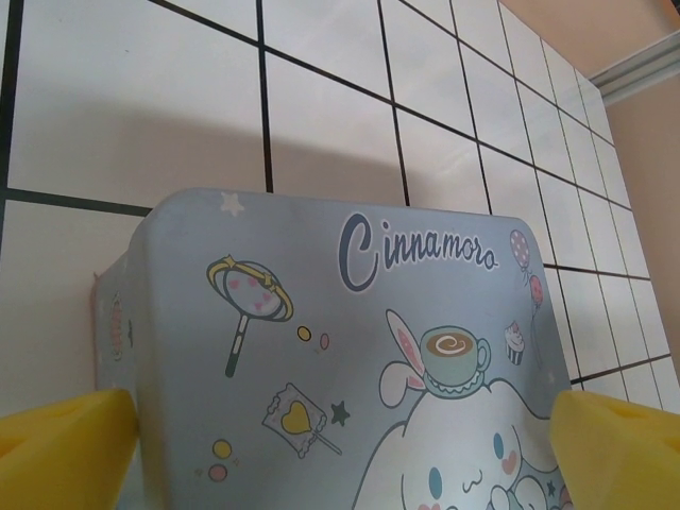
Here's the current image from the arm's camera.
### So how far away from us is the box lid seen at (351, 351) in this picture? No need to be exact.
4 inches

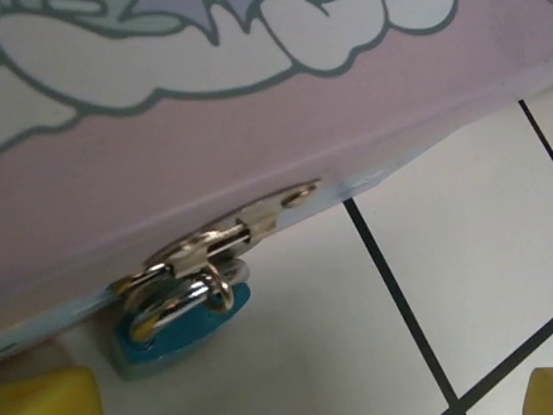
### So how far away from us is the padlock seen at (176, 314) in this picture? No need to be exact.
4 inches

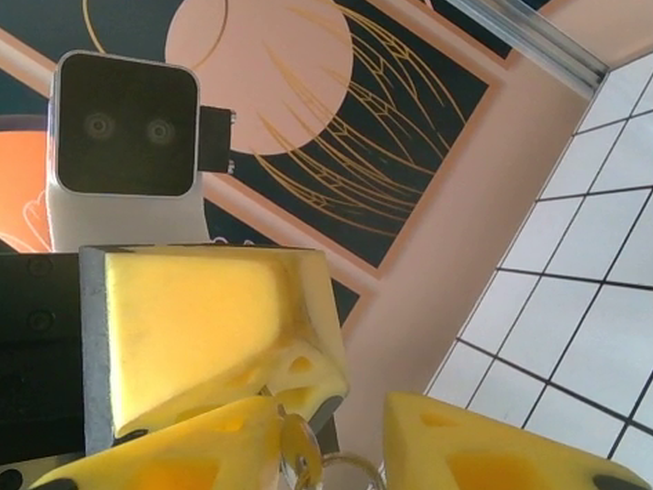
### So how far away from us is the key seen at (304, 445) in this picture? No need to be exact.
4 inches

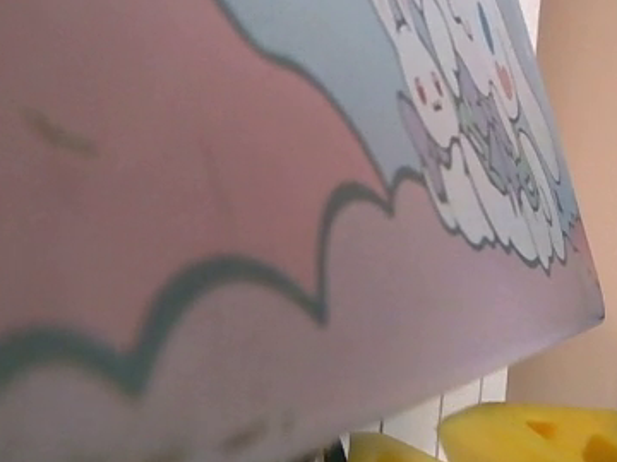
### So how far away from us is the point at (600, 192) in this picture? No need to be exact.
24 inches

